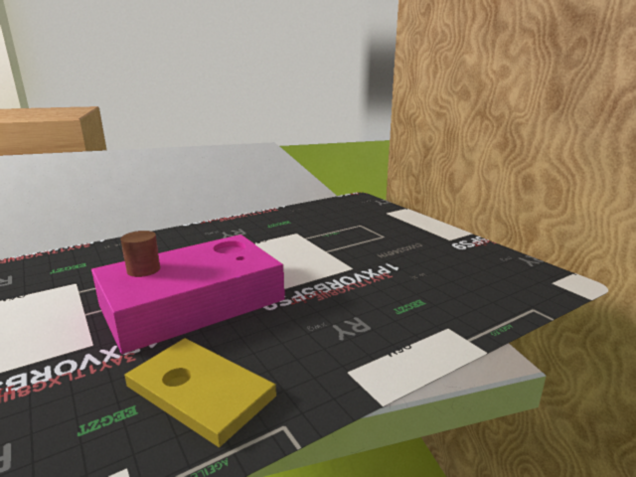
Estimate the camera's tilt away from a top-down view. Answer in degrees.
68
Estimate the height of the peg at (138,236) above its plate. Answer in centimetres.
2.8
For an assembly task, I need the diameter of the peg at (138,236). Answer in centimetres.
2.4
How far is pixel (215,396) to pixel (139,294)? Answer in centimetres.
10.0
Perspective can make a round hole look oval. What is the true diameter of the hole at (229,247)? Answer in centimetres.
2.8
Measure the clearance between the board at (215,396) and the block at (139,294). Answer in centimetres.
1.8
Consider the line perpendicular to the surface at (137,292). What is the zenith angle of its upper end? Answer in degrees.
0
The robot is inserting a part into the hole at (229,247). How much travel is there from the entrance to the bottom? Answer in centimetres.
0.5
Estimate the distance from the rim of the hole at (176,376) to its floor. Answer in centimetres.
0.7
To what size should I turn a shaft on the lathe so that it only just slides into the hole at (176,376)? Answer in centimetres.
1.7
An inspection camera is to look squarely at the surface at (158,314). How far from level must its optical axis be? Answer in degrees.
0
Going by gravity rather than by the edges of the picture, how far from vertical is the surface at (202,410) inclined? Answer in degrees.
90
